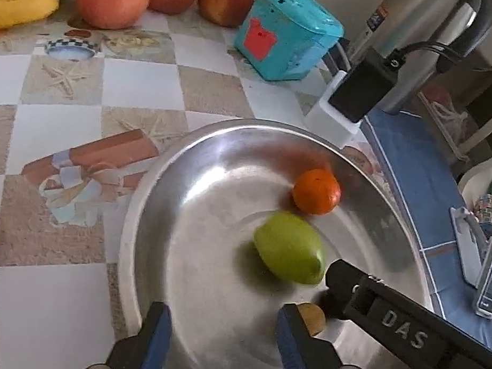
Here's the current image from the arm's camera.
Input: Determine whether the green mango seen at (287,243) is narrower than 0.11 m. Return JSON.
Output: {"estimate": true}
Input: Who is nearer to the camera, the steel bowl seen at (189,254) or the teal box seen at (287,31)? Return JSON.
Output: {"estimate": "steel bowl"}
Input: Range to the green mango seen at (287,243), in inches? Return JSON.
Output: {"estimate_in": 7.6}
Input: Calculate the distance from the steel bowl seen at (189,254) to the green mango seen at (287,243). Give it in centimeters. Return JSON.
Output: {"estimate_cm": 6.0}
